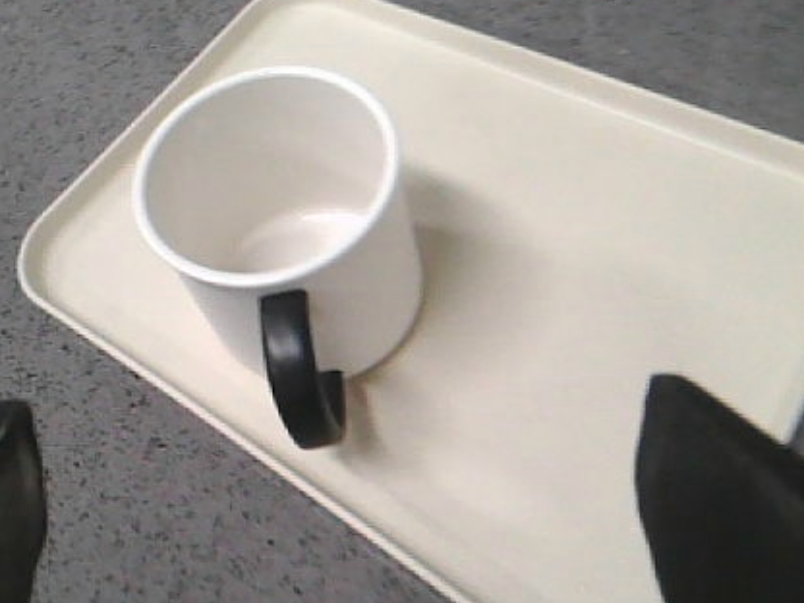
Operator: Need to know how long the mug is before moving on.
A) 6.6 inches B) 4.6 inches C) 3.3 inches D) 2.3 inches
Robot: B
Operator: how wide the mug is?
A) 3.2 inches B) 13.0 inches C) 6.5 inches D) 26.3 inches
Robot: A
Operator: I'd like to know which is nearer the camera: the handle or the mug.
A) the handle B) the mug
Robot: A
